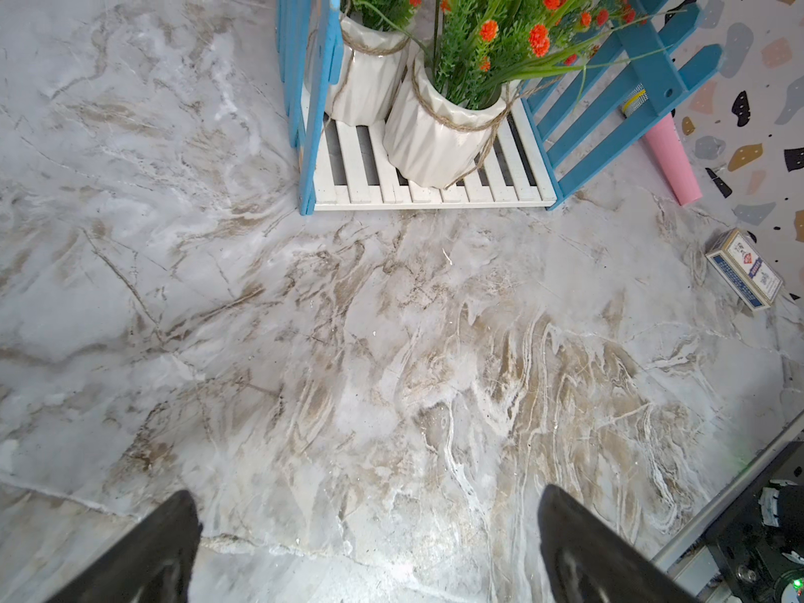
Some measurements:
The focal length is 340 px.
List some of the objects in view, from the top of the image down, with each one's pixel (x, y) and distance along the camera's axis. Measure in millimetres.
white ceramic flower pot: [373, 62], 279 mm
white ceramic flower pot: [432, 140], 288 mm
blue white wooden planter: [342, 167], 315 mm
small white box: [732, 255], 426 mm

